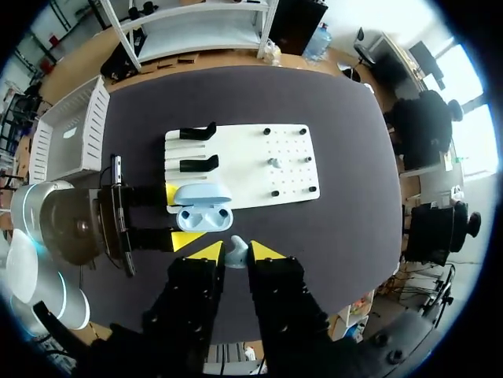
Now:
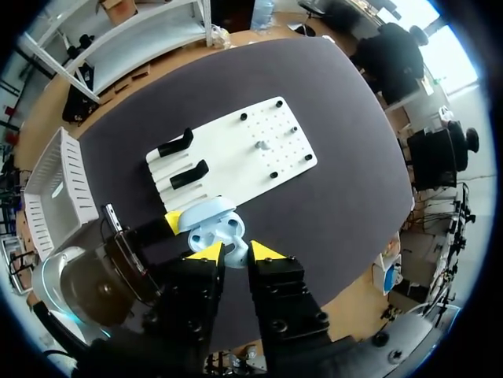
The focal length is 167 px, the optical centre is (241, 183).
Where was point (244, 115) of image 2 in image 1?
[268, 130]
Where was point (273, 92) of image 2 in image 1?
[301, 119]
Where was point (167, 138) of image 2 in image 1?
[192, 124]
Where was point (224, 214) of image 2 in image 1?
[218, 202]
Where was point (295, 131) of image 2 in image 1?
[308, 161]
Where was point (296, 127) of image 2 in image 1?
[311, 158]
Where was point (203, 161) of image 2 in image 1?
[216, 156]
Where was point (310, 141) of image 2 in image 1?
[319, 175]
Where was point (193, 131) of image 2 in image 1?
[217, 127]
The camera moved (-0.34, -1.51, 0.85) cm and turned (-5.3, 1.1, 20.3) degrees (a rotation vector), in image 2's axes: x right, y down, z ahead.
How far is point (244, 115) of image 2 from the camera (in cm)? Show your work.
Match in image 1: (268, 130)
Lens distortion: small
Corrected for the turn = (268, 130) rotated by (5.3, -1.1, -20.3) degrees = (242, 107)
Shift in y = 107 − 115 = -8 px, too small to triangulate
Depth ≈ 28.6 cm
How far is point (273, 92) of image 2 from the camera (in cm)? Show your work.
Match in image 1: (301, 119)
Lens distortion: too large to triangulate
Depth ≈ 31.3 cm
